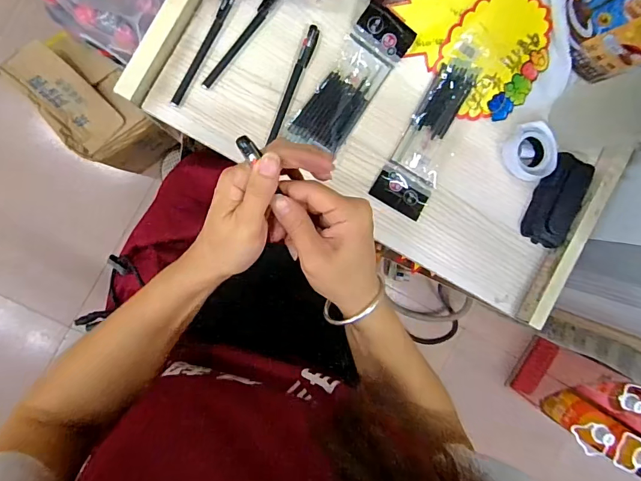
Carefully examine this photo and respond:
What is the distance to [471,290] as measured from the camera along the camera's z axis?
0.498 metres

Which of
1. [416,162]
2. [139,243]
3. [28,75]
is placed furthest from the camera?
[28,75]

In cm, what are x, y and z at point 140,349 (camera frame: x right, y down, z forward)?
(-14.7, 8.7, 34.0)

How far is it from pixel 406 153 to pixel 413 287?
30.27 inches

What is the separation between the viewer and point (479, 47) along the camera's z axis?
0.456m

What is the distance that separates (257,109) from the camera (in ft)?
1.416

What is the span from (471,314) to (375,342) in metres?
0.914

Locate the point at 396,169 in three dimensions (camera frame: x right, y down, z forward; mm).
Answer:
(86, -82, 464)

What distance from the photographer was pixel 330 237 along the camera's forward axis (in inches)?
12.32

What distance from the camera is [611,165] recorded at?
0.480 meters

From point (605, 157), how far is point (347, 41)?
0.330m

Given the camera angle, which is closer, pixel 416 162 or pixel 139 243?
pixel 416 162

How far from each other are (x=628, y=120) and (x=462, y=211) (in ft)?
0.649

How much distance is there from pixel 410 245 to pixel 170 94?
308 mm

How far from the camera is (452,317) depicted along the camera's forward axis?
120.9 centimetres

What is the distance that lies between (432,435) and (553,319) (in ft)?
1.963

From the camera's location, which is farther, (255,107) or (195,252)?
(255,107)

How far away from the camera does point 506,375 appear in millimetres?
1242

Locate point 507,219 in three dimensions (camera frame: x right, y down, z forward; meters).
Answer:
(0.222, -0.026, 0.498)

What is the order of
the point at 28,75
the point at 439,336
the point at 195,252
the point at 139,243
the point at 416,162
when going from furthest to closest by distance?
the point at 439,336, the point at 28,75, the point at 139,243, the point at 416,162, the point at 195,252

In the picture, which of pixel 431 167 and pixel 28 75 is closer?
pixel 431 167

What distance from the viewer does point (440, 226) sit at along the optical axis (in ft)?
1.585

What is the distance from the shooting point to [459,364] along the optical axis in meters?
1.237
